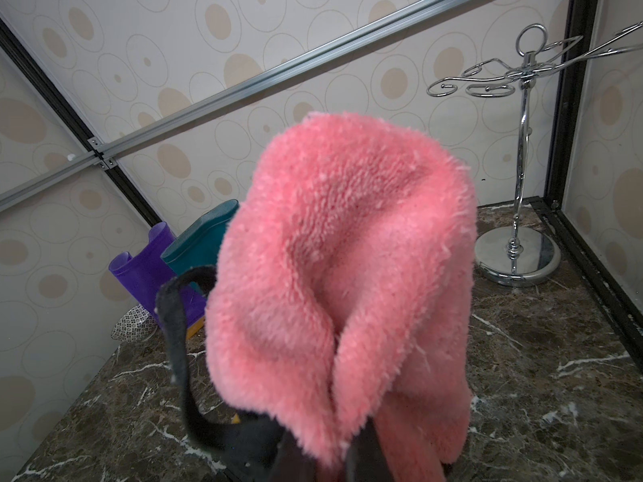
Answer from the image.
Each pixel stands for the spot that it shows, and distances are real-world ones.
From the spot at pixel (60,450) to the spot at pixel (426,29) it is 1.105 m.
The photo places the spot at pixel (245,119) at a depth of 0.712 m.
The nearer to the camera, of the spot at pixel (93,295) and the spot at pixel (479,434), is the spot at pixel (479,434).
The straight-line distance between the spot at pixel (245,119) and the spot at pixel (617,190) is 0.789 m.
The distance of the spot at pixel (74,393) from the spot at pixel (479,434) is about 0.957 m.
